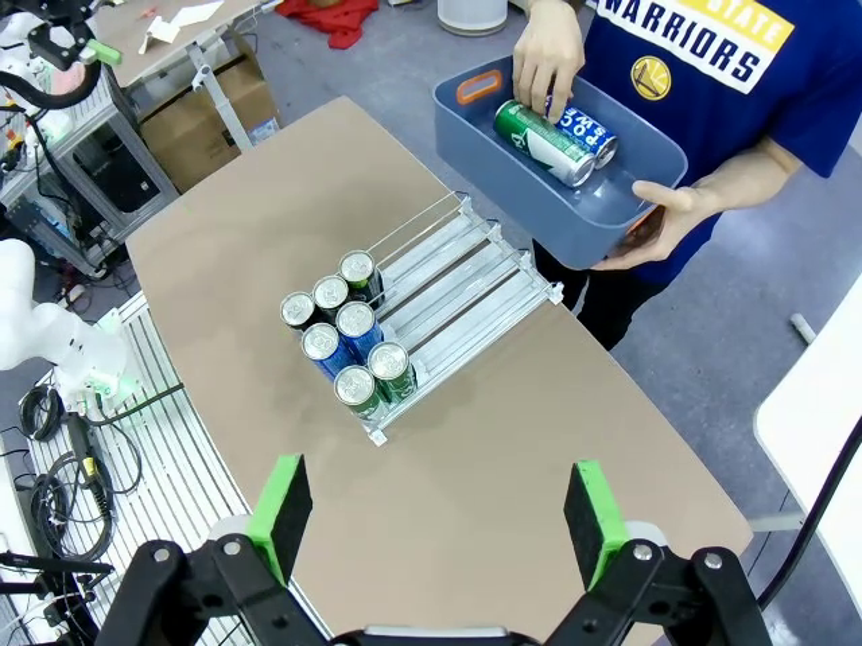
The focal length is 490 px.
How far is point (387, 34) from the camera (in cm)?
238.1
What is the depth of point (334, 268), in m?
0.83
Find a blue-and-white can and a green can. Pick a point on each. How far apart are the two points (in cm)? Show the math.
Blue-and-white can: at (357, 323), depth ≈ 63.1 cm
Green can: at (528, 131), depth ≈ 55.4 cm
Gap across the image ≈ 32.1 cm
Depth gap = 63.1 - 55.4 = 7.7 cm
Total distance = sqrt(gap across the image^2 + depth gap^2) = sqrt(32.1^2 + 7.7^2) = 33.0 cm
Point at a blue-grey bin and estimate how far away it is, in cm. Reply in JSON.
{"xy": [579, 222], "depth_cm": 47.8}
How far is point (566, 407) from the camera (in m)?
0.71
